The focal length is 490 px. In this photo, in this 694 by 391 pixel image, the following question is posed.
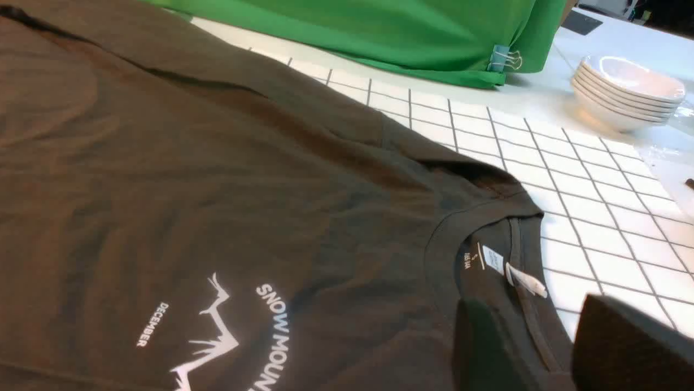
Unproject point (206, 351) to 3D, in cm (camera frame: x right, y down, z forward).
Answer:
(-7.1, 7.9, 25.0)

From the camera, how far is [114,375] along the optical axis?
0.234 meters

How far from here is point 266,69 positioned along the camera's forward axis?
0.485 metres

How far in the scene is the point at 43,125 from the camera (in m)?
0.371

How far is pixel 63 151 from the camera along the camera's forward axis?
0.355 metres

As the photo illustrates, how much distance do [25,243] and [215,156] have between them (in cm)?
13.9

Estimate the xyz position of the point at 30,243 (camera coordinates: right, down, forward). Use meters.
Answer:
(-0.181, 0.028, 0.288)

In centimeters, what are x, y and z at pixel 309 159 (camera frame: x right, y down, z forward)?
(-3.1, -3.0, 40.8)

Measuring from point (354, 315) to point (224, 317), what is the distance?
72mm

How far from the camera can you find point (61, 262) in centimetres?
28.1

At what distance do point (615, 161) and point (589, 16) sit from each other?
664mm

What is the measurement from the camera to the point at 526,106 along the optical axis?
58.2cm

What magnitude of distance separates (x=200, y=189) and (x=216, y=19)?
342mm

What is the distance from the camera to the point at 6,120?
1.207 ft

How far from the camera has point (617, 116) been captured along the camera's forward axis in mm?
551

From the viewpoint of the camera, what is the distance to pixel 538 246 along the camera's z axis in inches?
14.35

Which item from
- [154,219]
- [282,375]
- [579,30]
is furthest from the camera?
[579,30]

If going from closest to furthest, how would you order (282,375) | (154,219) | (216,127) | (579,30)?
1. (282,375)
2. (154,219)
3. (216,127)
4. (579,30)

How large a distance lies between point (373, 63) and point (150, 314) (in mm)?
428

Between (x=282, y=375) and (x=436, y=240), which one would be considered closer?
(x=282, y=375)

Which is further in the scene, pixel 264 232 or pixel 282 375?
pixel 264 232

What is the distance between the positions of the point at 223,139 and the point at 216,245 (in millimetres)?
121

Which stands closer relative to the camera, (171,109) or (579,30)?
(171,109)
